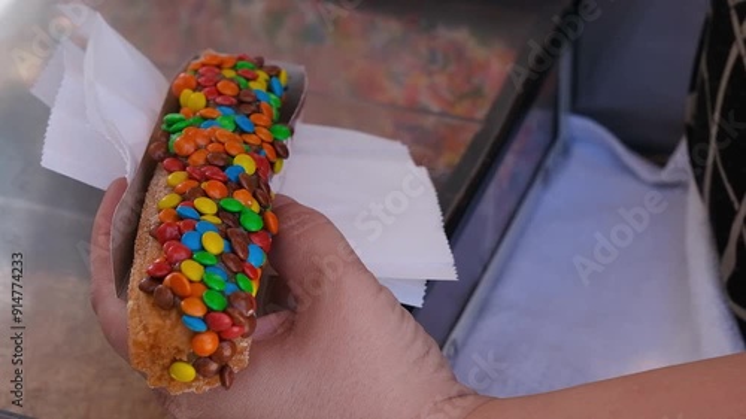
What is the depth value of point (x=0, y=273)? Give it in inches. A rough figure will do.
22 in.
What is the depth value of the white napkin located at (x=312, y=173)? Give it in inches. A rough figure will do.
24 in.
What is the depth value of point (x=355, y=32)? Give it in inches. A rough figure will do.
31 in.
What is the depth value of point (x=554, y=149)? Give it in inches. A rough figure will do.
32 in.
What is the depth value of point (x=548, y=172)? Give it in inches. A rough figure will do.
31 in.
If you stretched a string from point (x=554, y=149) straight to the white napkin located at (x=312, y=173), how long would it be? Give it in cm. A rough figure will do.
24 cm.
